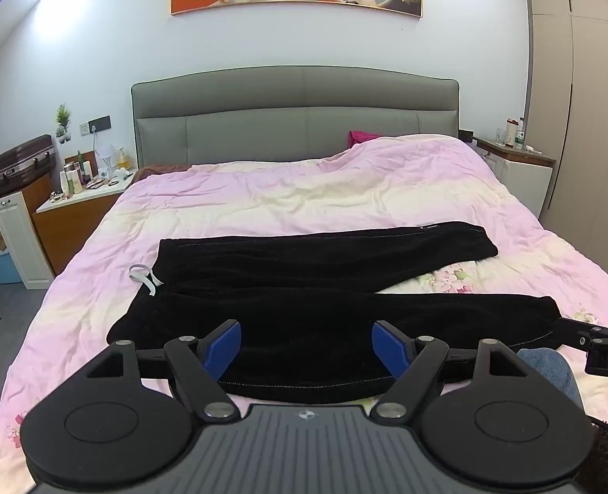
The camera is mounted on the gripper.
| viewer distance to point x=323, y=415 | 58 millimeters |
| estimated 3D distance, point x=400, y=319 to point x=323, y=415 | 497 millimeters |
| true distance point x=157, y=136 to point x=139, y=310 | 1203 millimeters |
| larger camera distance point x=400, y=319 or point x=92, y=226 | Point x=92, y=226 |
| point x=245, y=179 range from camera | 1087 millimeters |
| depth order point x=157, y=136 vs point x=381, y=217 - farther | Point x=157, y=136 |
